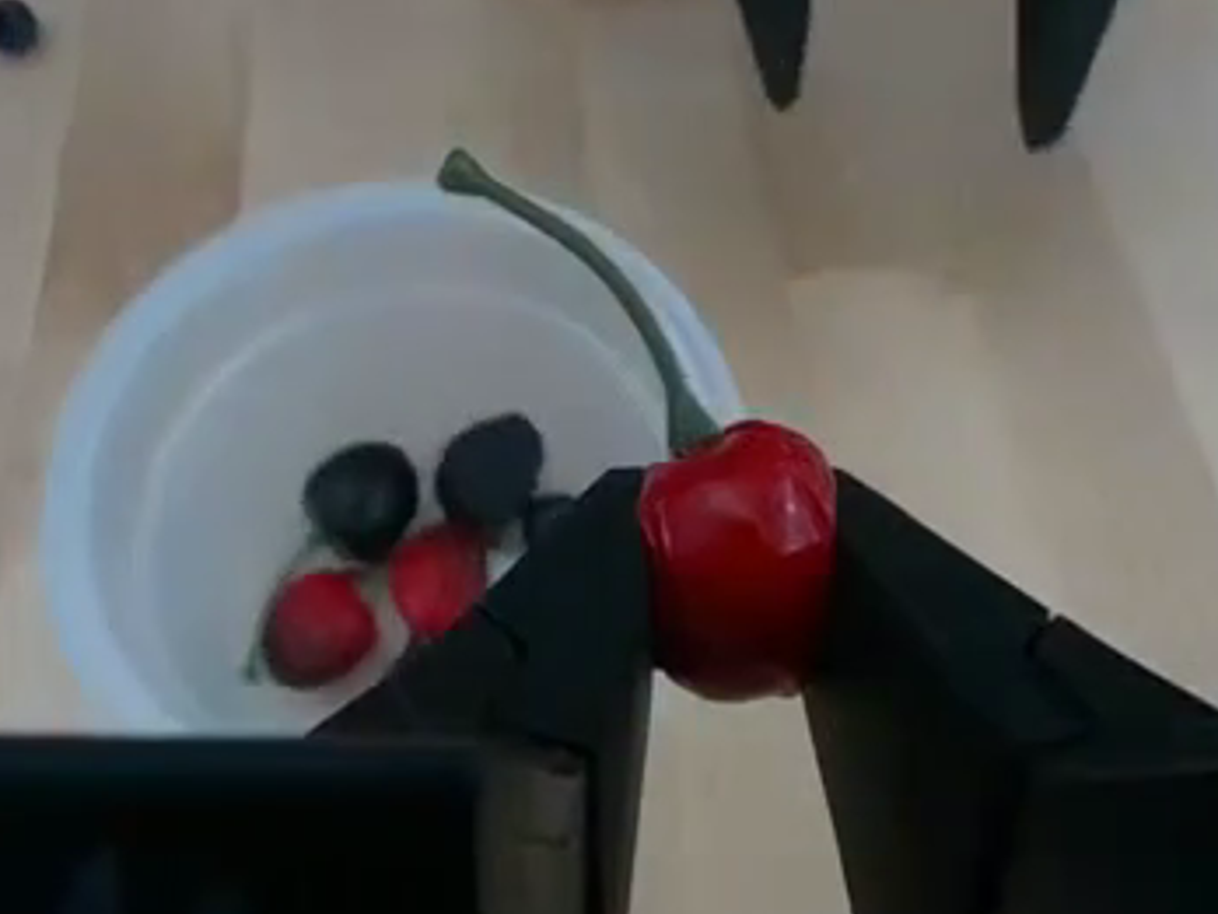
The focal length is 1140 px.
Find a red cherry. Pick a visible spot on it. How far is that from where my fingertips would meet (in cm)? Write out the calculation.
Where the fingertips would meet: at (727, 518), depth ≈ 11.0 cm
Red cherry: at (736, 548), depth ≈ 8.8 cm
Ahead = object depth - fingertip depth = 8.8 - 11.0 = -2.2 cm
Right of the fingertips ≈ -0.1 cm
Down from the fingertips ≈ -0.1 cm
Distance = √(ahead² + right² + down²) = √((-2.2)² + (-0.1)² + (-0.1)²) = 2.2 cm
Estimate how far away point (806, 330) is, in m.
0.286
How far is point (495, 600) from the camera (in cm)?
7.6
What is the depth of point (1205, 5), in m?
0.356
